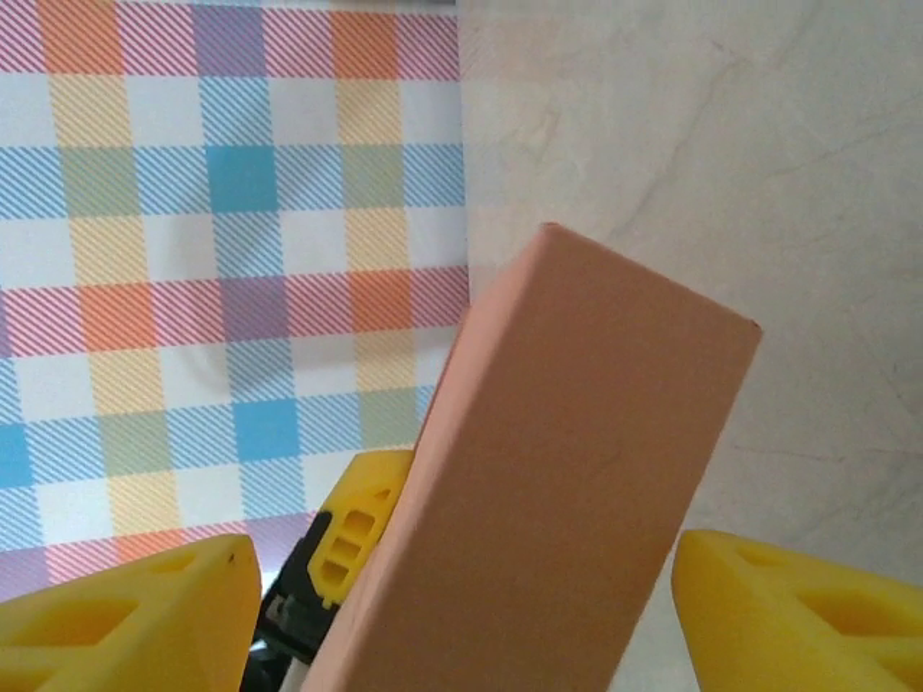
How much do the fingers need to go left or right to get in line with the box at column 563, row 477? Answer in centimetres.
1.6 cm to the right.
